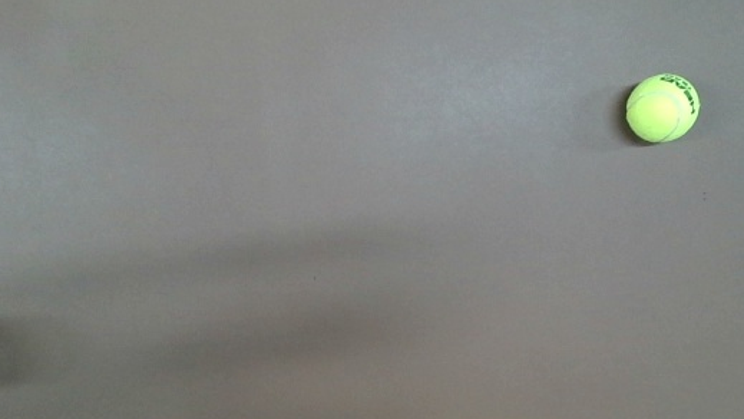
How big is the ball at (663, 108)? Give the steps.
Real size ≈ 6.6 cm
Edges: (627, 108), (698, 108)
Size in pixels = 698 − 627 = 71 px
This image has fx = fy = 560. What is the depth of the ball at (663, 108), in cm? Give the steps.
Distance from the camera = focal length × real size / size in pixels = 560 × 6.6 / 71 = 52.1 cm
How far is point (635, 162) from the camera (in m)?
0.599
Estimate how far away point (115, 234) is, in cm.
62.1
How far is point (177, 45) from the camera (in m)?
0.584
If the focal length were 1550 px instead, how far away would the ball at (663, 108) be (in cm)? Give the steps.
Distance from the camera = focal length × real size / size in pixels = 1550 × 6.6 / 71 = 144.1 cm
